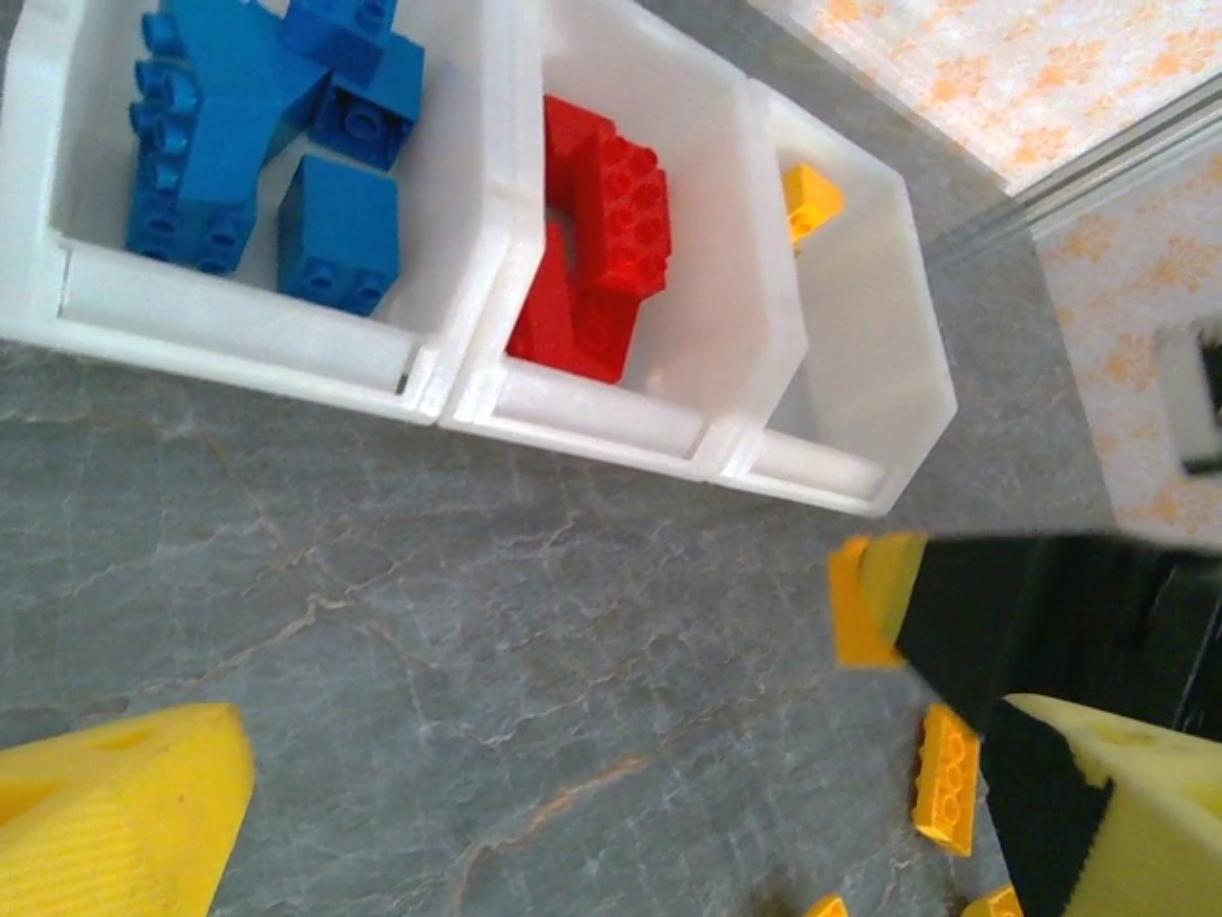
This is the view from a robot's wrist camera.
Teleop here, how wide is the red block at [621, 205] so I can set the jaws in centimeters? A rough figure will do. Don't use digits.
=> four centimetres
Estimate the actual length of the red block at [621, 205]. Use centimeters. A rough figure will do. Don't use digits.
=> seven centimetres
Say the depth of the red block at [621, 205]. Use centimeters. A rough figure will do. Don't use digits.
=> thirty centimetres
